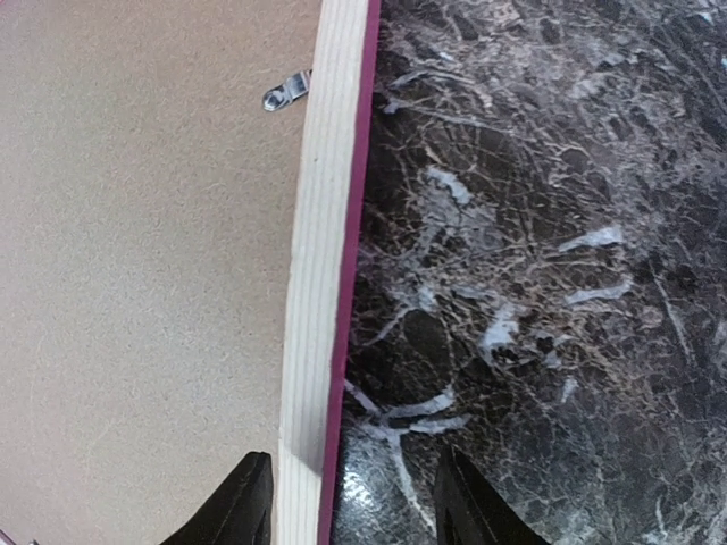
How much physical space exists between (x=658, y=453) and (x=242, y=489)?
0.450 feet

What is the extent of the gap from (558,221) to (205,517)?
11.9 cm

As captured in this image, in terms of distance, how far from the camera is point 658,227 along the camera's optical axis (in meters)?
0.10

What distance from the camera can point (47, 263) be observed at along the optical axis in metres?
0.14

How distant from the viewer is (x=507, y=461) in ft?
0.37

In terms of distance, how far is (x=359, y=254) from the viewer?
11.9 cm

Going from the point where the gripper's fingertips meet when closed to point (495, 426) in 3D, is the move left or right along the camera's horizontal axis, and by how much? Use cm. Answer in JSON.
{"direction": "right", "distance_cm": 4.5}

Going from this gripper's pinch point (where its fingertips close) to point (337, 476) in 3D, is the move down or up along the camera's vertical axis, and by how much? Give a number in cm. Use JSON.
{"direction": "down", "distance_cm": 1.9}

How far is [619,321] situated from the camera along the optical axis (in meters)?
0.10

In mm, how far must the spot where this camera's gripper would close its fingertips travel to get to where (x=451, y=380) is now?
41

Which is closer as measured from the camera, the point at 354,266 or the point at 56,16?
the point at 354,266

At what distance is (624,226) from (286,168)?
0.11 m

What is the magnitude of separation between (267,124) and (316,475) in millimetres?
112

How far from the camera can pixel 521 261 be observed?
0.11m

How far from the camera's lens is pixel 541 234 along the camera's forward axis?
107 mm

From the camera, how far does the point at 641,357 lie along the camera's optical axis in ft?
0.33

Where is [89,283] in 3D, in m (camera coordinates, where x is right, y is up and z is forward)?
(-0.107, -0.004, 0.133)

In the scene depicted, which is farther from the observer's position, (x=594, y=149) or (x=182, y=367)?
(x=182, y=367)

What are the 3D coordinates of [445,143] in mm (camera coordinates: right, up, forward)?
(28, 40, 112)

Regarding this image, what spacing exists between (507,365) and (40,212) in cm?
20.4

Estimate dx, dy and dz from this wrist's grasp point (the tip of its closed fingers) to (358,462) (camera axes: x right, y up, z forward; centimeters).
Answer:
(0.1, -1.3, 2.8)

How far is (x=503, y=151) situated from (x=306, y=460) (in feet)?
0.37

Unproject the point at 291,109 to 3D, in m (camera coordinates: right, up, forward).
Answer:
(-0.019, 0.051, 0.113)

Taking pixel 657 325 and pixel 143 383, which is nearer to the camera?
pixel 657 325

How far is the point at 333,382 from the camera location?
0.11m
